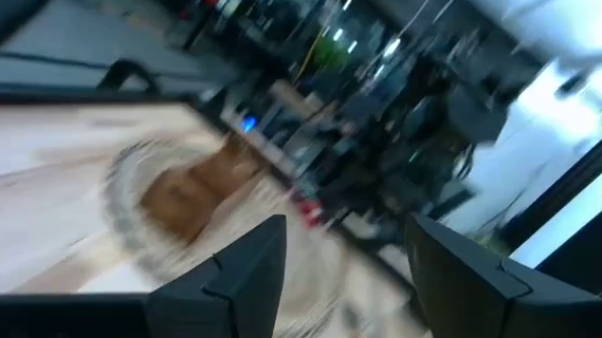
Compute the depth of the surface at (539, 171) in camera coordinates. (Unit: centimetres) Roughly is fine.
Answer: I'd say 393 cm.
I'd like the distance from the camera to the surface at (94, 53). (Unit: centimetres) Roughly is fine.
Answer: Roughly 283 cm from the viewpoint.
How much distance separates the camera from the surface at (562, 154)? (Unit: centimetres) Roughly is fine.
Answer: The surface at (562, 154) sits about 381 cm away.
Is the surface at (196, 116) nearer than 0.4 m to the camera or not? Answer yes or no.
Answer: No.
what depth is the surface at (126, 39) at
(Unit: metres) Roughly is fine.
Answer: The camera is 3.61 m from the surface at (126, 39).
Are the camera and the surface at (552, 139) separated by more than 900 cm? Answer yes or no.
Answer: No.
